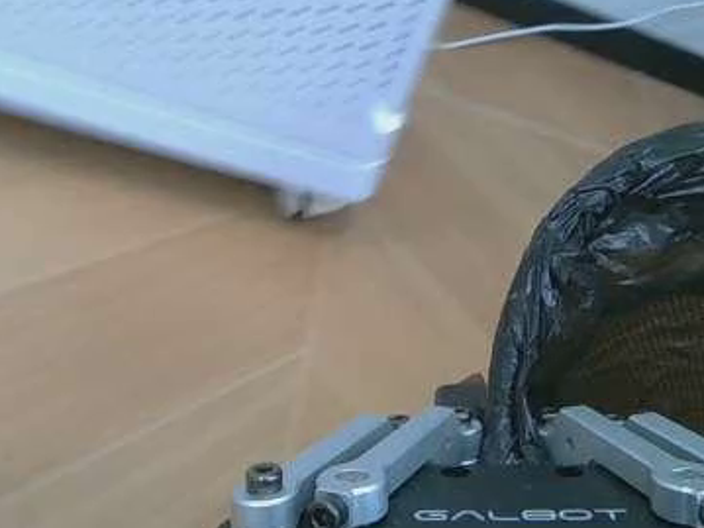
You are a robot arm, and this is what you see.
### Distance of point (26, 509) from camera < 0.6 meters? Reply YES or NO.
YES

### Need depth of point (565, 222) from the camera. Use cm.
Around 21.3 centimeters

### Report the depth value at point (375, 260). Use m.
Around 0.680 meters

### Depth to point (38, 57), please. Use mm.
Around 569 millimeters

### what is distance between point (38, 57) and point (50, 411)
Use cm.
Around 24.6 centimeters

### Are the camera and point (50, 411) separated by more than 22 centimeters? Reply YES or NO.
YES

